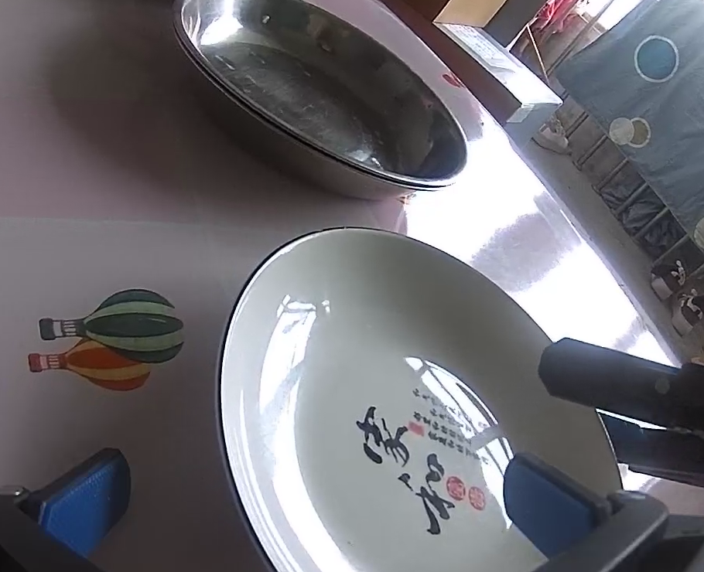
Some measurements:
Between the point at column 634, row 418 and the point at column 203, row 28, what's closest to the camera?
the point at column 634, row 418
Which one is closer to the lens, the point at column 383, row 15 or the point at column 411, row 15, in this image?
the point at column 383, row 15
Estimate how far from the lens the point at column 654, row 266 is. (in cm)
219 cm
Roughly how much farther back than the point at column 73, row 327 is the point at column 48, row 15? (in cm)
11 cm
